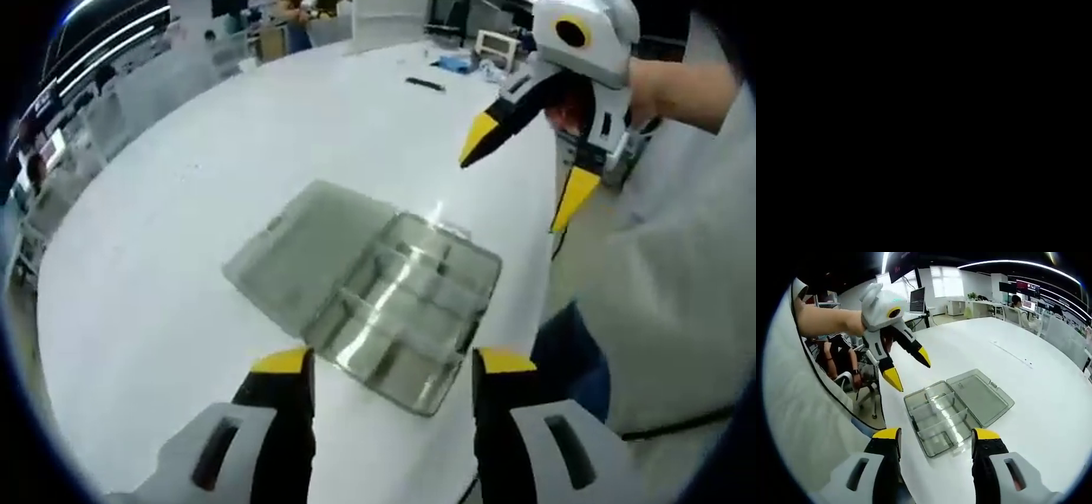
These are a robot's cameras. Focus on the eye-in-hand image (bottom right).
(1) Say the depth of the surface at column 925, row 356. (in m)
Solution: roughly 0.229 m
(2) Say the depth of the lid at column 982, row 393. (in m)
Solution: roughly 0.282 m
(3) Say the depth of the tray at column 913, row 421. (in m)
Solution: roughly 0.223 m
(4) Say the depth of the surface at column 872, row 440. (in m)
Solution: roughly 0.073 m
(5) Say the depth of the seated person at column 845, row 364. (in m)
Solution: roughly 0.853 m
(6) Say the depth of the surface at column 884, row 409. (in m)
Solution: roughly 0.306 m
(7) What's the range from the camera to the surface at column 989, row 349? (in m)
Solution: roughly 0.466 m
